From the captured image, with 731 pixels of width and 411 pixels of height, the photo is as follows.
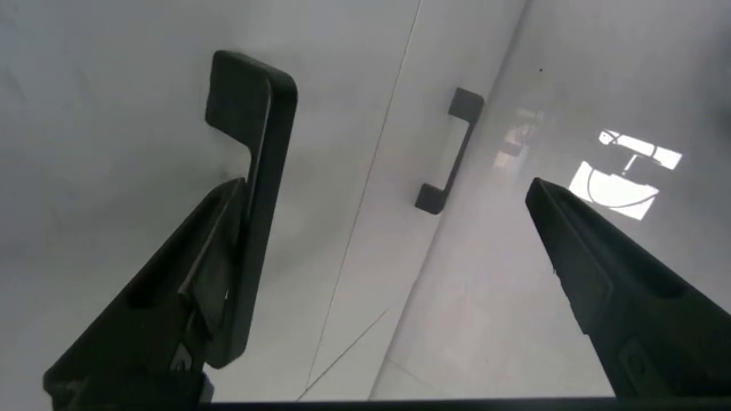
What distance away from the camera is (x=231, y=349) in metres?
0.133

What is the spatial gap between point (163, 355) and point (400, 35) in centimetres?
18.6

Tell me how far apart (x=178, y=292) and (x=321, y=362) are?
0.241 metres

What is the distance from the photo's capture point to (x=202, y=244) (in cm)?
9.1

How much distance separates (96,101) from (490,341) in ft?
1.829

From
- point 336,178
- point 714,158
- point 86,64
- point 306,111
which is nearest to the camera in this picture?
point 86,64

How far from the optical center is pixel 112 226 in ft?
0.358

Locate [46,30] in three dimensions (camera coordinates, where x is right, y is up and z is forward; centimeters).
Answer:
(-6.8, 3.9, 7.9)

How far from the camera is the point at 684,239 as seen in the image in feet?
1.325

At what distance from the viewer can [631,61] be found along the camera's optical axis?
0.398 metres

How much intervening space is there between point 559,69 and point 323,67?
38.4 cm

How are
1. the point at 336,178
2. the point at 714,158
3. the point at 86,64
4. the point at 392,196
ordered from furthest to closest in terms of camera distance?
the point at 714,158, the point at 392,196, the point at 336,178, the point at 86,64

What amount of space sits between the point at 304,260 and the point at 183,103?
11.8cm

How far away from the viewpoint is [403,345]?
0.614 m

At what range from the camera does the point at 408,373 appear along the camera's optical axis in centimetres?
62.0

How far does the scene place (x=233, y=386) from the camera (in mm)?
200

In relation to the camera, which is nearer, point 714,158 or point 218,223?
point 218,223

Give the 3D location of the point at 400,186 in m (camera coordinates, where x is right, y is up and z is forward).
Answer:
(0.029, 0.019, 0.286)

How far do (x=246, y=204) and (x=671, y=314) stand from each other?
0.352ft

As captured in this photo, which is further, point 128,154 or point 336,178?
point 336,178

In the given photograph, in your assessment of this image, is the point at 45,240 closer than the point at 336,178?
Yes

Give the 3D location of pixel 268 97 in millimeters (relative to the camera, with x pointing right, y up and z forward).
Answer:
(-26, 32, 104)

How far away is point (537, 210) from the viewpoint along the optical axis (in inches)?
4.72
